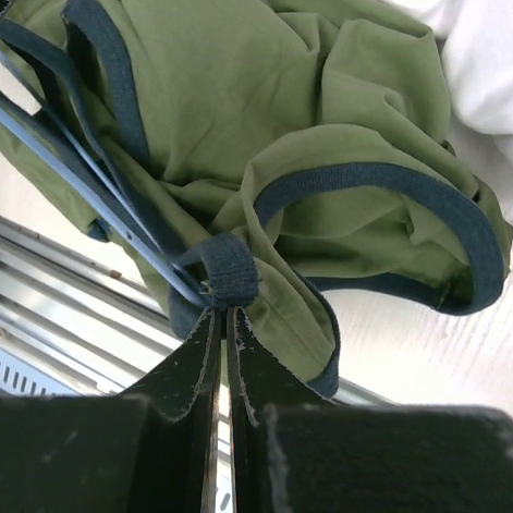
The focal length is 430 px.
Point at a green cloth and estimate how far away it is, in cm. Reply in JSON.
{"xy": [265, 85], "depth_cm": 21.8}
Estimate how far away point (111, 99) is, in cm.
24.9
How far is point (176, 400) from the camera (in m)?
0.07
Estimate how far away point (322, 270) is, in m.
0.28
